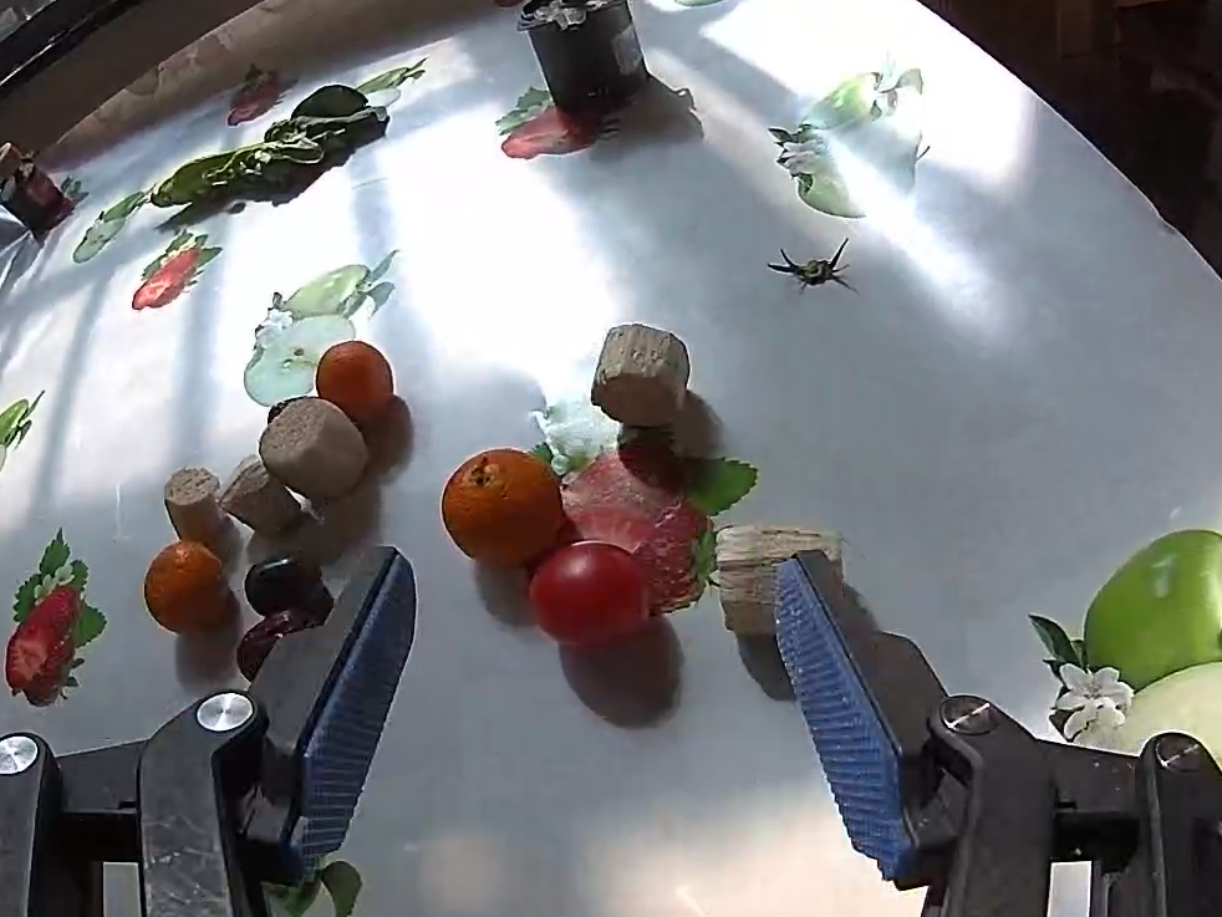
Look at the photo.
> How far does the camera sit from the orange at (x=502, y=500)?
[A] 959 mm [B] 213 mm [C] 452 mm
B
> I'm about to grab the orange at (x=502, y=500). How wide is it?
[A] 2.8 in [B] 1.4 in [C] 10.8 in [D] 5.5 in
B
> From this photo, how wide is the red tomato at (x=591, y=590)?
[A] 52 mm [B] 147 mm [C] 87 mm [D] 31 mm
D
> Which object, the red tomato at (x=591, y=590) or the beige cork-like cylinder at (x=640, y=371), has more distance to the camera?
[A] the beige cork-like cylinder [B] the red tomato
A
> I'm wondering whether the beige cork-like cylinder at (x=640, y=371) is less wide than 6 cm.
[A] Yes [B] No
A
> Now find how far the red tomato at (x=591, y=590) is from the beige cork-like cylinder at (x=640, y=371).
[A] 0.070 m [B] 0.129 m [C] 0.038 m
A
